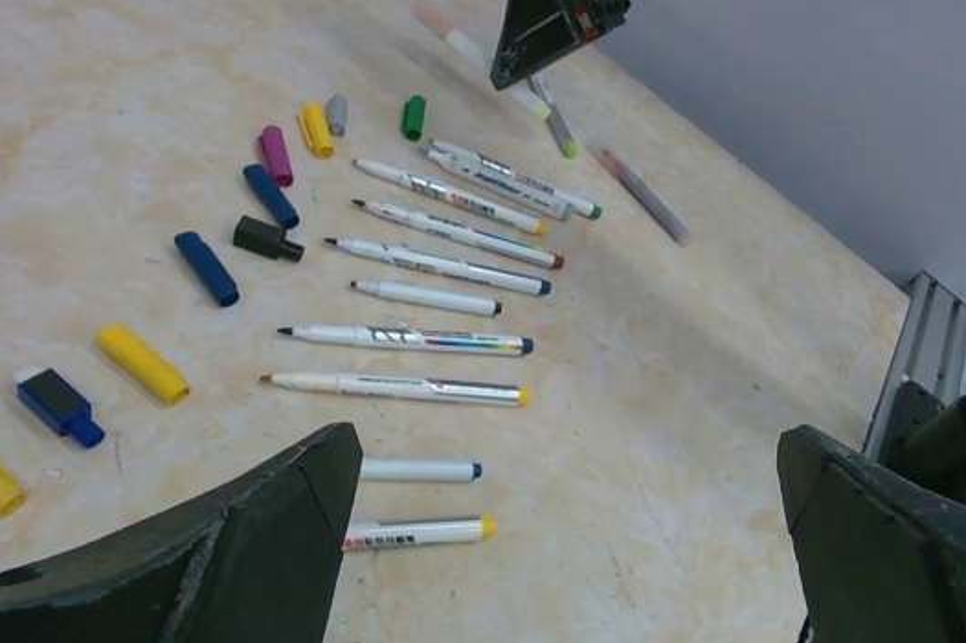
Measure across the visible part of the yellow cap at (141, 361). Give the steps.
Physical size ≈ 4.5 cm
Endpoints: (102, 329), (185, 398)
Size in the image = sqrt((185 - 102)^2 + (398 - 329)^2) = 108 px
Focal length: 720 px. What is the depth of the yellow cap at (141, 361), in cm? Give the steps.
Distance = focal length * physical size / size in the image = 720 * 4.5 / 108 = 30.0 cm
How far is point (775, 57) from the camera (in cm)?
70.6
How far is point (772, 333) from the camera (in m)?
0.541
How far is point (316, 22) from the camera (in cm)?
52.8
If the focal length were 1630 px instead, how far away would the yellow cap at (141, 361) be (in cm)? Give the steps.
Distance = focal length * physical size / size in the image = 1630 * 4.5 / 108 = 67.9 cm
